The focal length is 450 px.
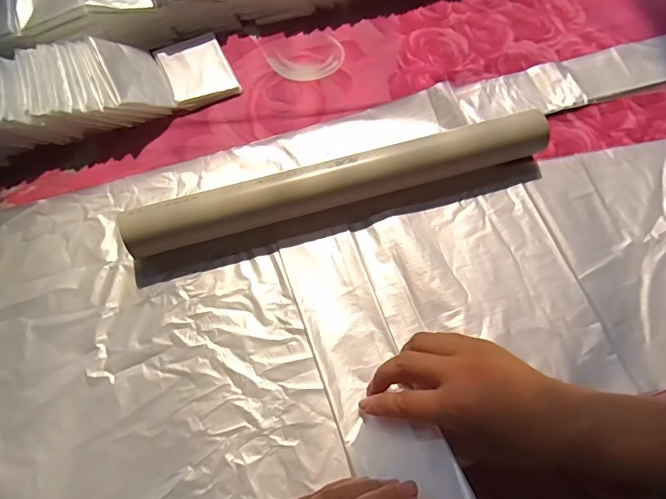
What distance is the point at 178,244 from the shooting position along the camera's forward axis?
35.3 centimetres

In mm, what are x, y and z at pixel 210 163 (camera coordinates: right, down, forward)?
(-111, -78, 407)

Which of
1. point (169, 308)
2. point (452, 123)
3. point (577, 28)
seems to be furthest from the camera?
point (577, 28)

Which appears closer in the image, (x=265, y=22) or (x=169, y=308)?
(x=169, y=308)

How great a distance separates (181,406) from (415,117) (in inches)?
12.52

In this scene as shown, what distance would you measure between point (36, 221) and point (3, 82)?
0.129 metres

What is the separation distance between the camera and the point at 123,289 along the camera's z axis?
361 mm

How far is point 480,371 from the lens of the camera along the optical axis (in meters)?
0.272

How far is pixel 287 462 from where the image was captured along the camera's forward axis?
1.020ft

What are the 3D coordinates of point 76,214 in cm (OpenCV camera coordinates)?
(-22.1, -3.0, 38.7)

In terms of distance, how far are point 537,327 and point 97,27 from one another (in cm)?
48.1

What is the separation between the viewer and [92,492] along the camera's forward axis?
0.991ft

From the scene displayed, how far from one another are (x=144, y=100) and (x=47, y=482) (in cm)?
30.9

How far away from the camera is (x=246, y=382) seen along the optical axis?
33.3 cm

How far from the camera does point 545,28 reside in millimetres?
470

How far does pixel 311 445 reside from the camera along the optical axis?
315 millimetres

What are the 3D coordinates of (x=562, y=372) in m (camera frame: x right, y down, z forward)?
(0.169, 0.091, 0.331)

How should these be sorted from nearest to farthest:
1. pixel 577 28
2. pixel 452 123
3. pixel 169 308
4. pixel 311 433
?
pixel 311 433
pixel 169 308
pixel 452 123
pixel 577 28

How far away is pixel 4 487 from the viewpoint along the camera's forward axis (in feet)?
0.990

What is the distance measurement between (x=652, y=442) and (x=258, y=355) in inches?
10.12

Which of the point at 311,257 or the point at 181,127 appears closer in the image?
the point at 311,257

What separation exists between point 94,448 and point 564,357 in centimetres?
34.4

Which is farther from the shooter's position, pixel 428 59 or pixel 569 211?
pixel 428 59
